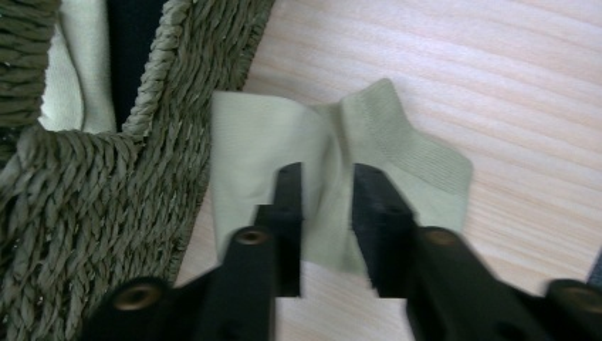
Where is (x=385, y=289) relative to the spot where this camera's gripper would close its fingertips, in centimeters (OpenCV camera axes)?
(1.3, 2.4, -3.3)

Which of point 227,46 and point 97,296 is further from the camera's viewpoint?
point 227,46

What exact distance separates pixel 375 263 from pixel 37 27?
0.090 metres

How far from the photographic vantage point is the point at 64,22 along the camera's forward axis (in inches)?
5.63

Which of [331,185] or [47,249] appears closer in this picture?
[47,249]

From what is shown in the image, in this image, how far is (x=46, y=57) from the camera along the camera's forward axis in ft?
0.210

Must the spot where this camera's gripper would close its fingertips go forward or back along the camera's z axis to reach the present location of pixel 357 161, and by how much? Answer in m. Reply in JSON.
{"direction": "forward", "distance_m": 0.029}

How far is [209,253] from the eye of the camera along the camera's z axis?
0.550ft

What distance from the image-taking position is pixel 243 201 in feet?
0.399

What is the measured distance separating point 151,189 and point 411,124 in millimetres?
116

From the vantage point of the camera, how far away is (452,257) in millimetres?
64

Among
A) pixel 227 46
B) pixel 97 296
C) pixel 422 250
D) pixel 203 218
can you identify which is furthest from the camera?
pixel 203 218

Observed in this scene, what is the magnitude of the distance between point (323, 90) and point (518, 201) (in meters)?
0.105

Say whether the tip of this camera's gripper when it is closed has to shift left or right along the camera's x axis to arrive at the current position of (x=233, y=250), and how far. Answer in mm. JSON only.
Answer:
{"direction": "left", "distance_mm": 23}

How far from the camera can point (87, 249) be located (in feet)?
0.312

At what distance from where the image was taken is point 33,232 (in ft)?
0.244

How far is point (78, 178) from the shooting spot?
3.19 inches

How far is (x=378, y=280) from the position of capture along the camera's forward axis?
0.261 ft

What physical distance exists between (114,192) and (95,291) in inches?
1.57

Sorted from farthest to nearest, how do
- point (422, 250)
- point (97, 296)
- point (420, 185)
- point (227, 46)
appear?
point (420, 185), point (227, 46), point (97, 296), point (422, 250)

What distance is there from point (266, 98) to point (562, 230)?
0.144 meters

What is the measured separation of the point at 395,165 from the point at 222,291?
0.111 meters

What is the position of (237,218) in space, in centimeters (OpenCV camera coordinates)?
(-2.6, 2.0, 12.7)

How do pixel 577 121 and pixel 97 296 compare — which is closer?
pixel 97 296

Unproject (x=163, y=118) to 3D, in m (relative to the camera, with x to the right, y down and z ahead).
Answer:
(-0.046, -0.018, 0.105)

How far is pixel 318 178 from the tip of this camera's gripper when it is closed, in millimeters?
18

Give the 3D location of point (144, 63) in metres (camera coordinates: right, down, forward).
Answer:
(-0.081, -0.055, 0.158)
